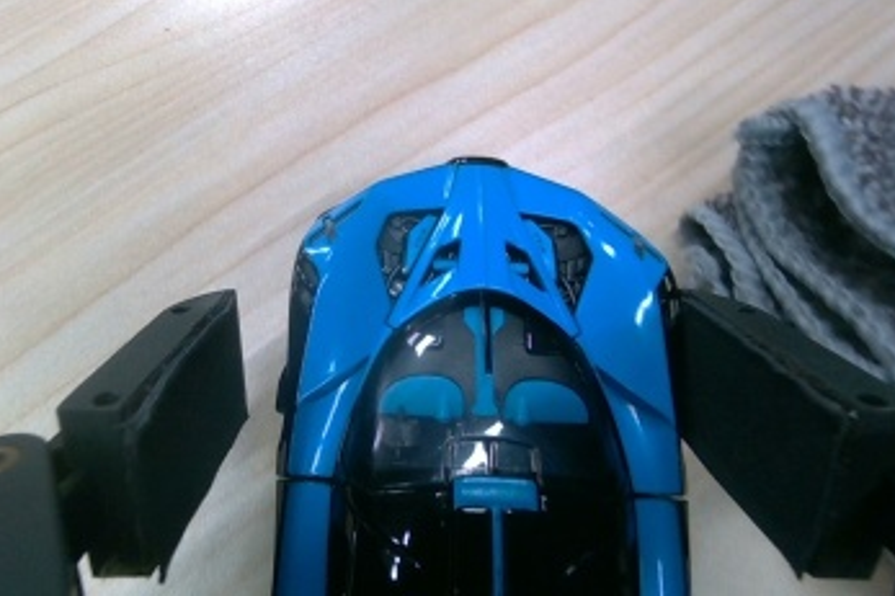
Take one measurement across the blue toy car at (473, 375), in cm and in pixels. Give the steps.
True span ≈ 5.5 cm
Edges: (283, 374), (668, 377)
Span in pixels = √((668 - 283)² + (377 - 374)²) = 385 px
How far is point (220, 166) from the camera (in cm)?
13.0
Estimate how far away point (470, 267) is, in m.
0.08
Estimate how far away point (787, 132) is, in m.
0.10
